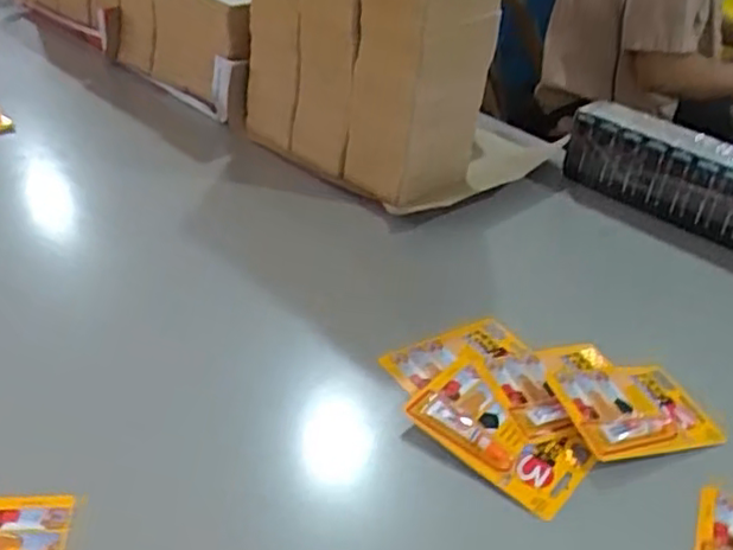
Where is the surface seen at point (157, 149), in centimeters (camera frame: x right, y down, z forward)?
(-32.4, -19.4, 117.7)

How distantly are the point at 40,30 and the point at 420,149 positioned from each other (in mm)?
884

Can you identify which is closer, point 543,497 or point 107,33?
point 543,497

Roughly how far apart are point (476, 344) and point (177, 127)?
2.448ft

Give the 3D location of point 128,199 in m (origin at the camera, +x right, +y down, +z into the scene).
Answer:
(-0.385, -0.122, 1.232)

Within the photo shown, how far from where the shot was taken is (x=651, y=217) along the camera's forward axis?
1.079 m

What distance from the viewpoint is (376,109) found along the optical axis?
3.309ft

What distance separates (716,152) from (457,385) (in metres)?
0.546

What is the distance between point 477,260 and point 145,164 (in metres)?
0.543

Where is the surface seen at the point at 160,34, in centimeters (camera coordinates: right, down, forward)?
(-33.4, -39.0, 123.3)

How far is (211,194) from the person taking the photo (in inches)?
44.10

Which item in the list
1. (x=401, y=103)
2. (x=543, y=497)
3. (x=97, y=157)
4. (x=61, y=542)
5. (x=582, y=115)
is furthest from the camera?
(x=97, y=157)

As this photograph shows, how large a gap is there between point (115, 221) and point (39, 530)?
0.743m

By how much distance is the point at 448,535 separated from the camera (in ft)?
2.322

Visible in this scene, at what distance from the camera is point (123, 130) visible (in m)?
1.223

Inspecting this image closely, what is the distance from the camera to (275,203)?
3.527 ft

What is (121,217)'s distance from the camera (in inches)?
49.15

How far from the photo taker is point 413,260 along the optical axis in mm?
1051

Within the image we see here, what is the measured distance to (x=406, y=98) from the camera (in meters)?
0.943

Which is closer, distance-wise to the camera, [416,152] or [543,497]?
[543,497]

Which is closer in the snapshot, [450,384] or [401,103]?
[450,384]

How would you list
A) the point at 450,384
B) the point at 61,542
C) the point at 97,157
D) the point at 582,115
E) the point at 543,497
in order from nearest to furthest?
the point at 61,542 → the point at 543,497 → the point at 450,384 → the point at 582,115 → the point at 97,157

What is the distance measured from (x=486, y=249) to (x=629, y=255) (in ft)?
0.631
